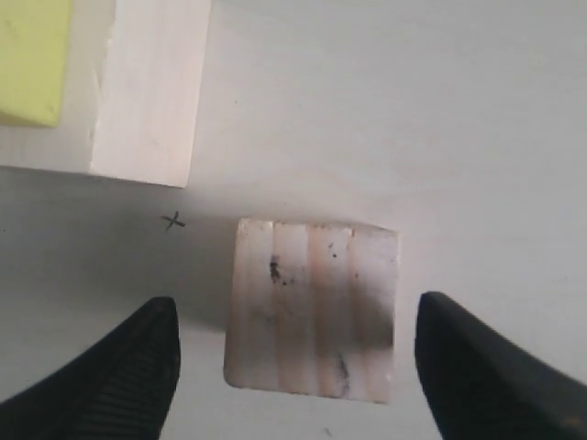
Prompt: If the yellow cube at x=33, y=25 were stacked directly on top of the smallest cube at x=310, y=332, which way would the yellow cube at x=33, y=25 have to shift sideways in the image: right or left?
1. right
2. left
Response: 1

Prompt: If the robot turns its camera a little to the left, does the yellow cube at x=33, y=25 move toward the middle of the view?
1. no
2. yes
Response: 2

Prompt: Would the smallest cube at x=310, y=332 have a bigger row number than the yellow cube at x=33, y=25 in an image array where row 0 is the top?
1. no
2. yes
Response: 2

